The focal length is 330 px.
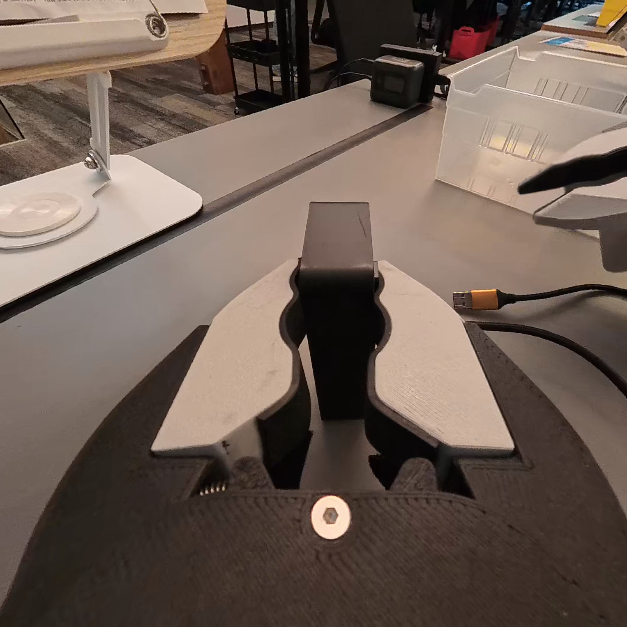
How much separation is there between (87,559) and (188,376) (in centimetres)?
3.5

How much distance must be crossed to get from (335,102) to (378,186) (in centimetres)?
27.8

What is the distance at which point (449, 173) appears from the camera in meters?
0.34

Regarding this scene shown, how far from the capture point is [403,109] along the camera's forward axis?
1.653ft

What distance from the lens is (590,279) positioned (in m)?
0.25

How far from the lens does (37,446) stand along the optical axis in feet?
0.59

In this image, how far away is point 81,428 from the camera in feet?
0.61

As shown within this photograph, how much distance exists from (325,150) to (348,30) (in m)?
0.52

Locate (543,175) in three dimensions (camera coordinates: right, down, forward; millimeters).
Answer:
(136, -82, 177)

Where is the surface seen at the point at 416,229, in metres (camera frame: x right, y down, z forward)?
(0.097, -0.079, 0.293)

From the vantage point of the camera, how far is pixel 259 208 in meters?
0.32

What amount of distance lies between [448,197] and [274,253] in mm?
199

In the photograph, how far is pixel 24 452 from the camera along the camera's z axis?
17.9 centimetres

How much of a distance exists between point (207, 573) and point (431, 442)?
1.63 inches

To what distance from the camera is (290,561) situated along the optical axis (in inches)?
1.93

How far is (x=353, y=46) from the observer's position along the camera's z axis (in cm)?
71.0

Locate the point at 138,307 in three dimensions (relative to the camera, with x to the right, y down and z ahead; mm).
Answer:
(-117, -6, 237)

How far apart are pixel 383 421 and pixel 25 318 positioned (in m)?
0.26
